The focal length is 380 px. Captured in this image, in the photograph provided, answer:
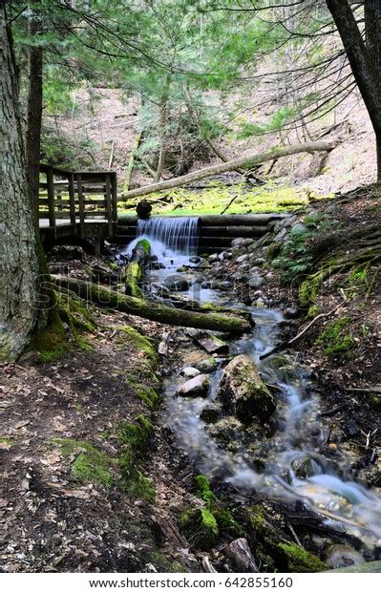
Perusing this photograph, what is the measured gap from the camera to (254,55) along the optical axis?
733 cm

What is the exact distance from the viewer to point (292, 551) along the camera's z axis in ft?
8.48

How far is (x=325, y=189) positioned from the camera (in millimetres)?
12781

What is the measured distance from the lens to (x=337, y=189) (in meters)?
12.2

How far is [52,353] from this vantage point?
3934 mm

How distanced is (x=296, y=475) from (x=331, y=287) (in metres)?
3.30

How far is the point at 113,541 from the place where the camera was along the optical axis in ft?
6.59

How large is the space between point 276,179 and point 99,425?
15.5 m

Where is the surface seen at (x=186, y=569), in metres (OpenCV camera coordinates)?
(-0.02, 1.54, 2.15)

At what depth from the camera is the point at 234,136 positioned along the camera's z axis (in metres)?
8.02

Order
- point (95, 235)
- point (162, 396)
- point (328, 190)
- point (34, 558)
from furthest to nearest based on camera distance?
point (328, 190)
point (95, 235)
point (162, 396)
point (34, 558)

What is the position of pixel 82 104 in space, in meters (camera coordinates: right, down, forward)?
(-6.15, -10.91, 21.77)

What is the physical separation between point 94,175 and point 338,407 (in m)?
8.05

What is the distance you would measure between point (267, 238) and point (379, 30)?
474 cm

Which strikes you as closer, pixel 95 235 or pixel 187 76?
pixel 187 76

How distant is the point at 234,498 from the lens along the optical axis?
3.17m

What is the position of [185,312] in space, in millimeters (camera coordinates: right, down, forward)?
(-74, 259, 5922)

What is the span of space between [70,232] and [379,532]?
8.09 m

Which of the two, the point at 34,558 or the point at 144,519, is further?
the point at 144,519

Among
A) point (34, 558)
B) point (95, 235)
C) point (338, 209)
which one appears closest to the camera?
point (34, 558)

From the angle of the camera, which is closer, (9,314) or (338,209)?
(9,314)

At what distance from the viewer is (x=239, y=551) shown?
8.09ft

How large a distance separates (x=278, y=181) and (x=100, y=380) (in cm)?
1412
